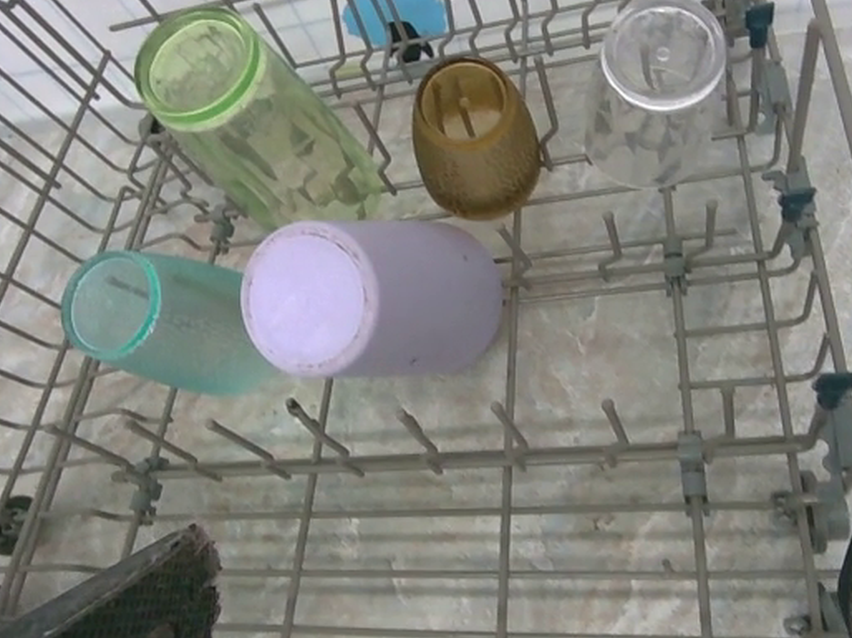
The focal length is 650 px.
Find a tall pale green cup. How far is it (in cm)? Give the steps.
Position in the image: (251, 101)
Edge pixels: (208, 176), (305, 83)
Size in pixels = √((305 − 208)² + (176 − 83)²) = 134 px
Actual size ≈ 6.7 cm
Distance = focal length × actual size ÷ size in pixels = 650 × 6.7 ÷ 134 = 32.5 cm
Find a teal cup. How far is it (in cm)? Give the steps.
Position in the image: (158, 325)
Edge pixels: (161, 384), (188, 259)
Size in pixels = √((188 − 161)² + (384 − 259)²) = 128 px
Actual size ≈ 6.6 cm
Distance = focal length × actual size ÷ size in pixels = 650 × 6.6 ÷ 128 = 33.5 cm
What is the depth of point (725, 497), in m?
0.319
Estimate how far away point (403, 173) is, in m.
0.483
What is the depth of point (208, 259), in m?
0.463
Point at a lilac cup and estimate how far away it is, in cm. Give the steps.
Position in the image: (375, 295)
Edge pixels: (371, 221), (371, 377)
Size in pixels = 377 − 221 = 156 px
Actual size ≈ 6.4 cm
Distance = focal length × actual size ÷ size in pixels = 650 × 6.4 ÷ 156 = 26.7 cm
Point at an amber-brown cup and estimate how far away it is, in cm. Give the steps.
Position in the image: (473, 136)
Edge pixels: (443, 59), (502, 216)
Size in pixels = √((502 − 443)² + (216 − 59)²) = 168 px
Actual size ≈ 9.2 cm
Distance = focal length × actual size ÷ size in pixels = 650 × 9.2 ÷ 168 = 35.6 cm
